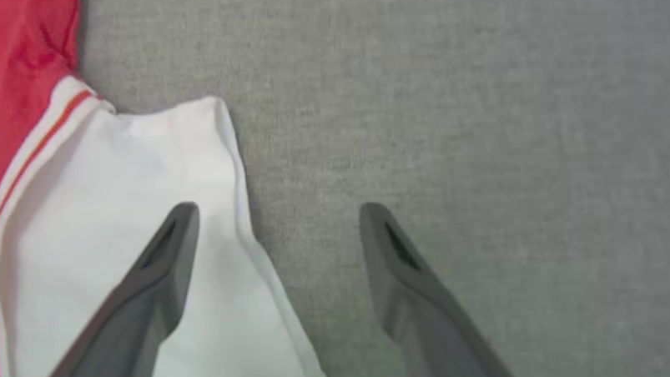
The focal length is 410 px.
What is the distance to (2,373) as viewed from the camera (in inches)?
4.67

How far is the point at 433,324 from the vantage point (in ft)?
0.247

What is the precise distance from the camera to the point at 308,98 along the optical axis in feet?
0.465

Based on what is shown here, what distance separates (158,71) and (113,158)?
3.7cm

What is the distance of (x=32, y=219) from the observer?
12.5cm

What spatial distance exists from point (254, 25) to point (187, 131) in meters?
0.048

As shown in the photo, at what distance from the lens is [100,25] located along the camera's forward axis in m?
0.146

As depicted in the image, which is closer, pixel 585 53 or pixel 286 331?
pixel 286 331

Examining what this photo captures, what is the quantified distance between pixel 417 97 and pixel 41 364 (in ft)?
0.509

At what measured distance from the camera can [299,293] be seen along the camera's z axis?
0.429 feet

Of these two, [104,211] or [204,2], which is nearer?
[104,211]

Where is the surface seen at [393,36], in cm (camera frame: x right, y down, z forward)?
(2.0, -5.3, 14.8)

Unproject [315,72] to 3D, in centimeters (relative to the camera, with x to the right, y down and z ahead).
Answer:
(-0.7, -4.1, 14.4)

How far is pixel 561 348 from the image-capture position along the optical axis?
13.1cm

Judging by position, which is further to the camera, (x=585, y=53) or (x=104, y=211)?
(x=585, y=53)

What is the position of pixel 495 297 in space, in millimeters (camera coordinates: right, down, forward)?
(48, 33, 133)

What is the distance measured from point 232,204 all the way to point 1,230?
0.254 feet

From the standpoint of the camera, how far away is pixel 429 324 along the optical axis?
0.248 ft

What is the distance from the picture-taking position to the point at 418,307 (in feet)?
0.256
